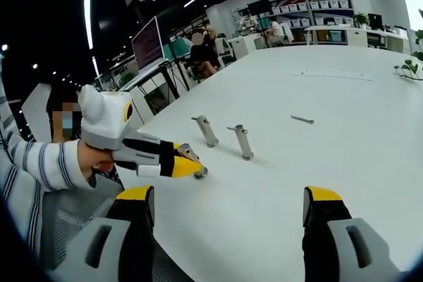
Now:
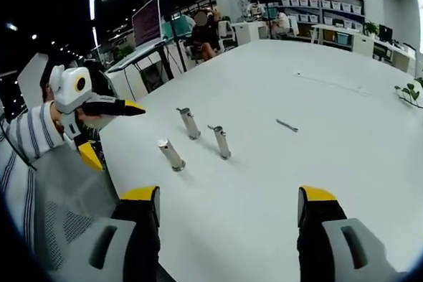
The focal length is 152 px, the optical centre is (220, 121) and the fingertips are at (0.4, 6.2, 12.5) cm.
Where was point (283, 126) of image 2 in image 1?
[299, 120]
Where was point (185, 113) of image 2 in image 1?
[201, 120]
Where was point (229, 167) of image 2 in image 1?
[252, 167]
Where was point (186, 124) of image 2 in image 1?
[203, 132]
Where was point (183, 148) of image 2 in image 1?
[203, 156]
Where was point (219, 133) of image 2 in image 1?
[240, 131]
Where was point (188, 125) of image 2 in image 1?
[205, 133]
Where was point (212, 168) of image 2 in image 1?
[235, 170]
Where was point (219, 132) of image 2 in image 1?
[240, 130]
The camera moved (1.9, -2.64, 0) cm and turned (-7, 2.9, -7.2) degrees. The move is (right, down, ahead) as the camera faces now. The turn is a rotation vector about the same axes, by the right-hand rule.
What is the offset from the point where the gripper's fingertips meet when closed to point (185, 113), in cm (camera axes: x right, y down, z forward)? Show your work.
In image 1: (201, 120)
Lens distortion: small
Without the rotation = (201, 120) rotated by (7, -2.9, 7.2) degrees = (194, 98)
Disparity in y = 98 - 113 = -15 px
Pixels from centre = 98 - 121 = -23 px
Depth = (focal length * move down - pixels from centre * move ahead) / disparity = (152 * (-2.64) - (-23) * 0) / (-15) = (-401.28 - 0) / (-15) = -401.28 / (-15) = 26.8 cm
Right of the camera ≈ -6.4 cm
Down from the camera ≈ -1.4 cm
From the fingertips = (right, down, depth) - fingertips = (-6.4, -1.4, 26.8) - (0.4, 6.2, 12.5) = (-6.8, -7.6, 14.3) cm
If I closed now, would that point be between the fingertips? no
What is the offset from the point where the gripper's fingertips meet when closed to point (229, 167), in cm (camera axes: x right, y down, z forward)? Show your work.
In image 1: (252, 167)
Lens distortion: small
Without the rotation = (252, 167) rotated by (7, -2.9, 7.2) degrees = (239, 150)
Disparity in y = 150 - 167 = -17 px
Pixels from centre = 150 - 121 = 29 px
Depth = (focal length * move down - pixels from centre * move ahead) / disparity = (152 * (-2.64) - 29 * 0) / (-17) = (-401.28 - 0) / (-17) = -401.28 / (-17) = 23.6 cm
Right of the camera ≈ 1.3 cm
Down from the camera ≈ 7.4 cm
From the fingertips = (right, down, depth) - fingertips = (1.3, 7.4, 23.6) - (0.4, 6.2, 12.5) = (0.9, 1.2, 11.1) cm
If I closed now, would that point be between the fingertips? no
